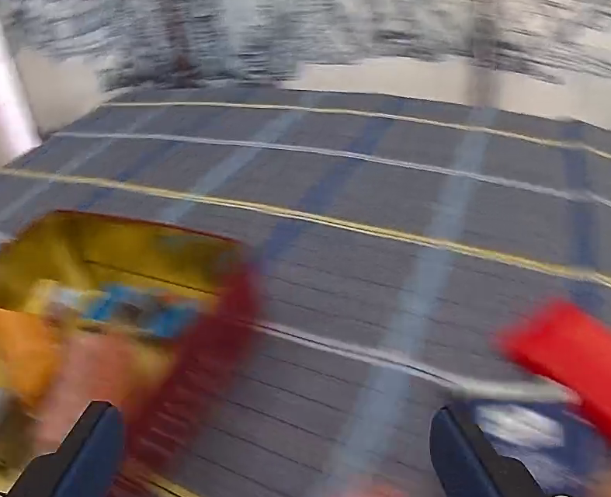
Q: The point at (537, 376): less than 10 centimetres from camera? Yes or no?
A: no
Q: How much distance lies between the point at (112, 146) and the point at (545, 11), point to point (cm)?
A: 58.5 centimetres
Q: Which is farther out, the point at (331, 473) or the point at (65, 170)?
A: the point at (65, 170)
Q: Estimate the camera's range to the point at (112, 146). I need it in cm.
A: 52.9 centimetres
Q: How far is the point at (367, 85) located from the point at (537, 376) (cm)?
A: 56.6 centimetres
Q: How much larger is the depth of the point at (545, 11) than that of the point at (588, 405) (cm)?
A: 33.5 centimetres
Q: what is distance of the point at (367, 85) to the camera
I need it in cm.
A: 69.2 centimetres
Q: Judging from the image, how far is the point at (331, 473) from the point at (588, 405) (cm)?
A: 12.6 centimetres
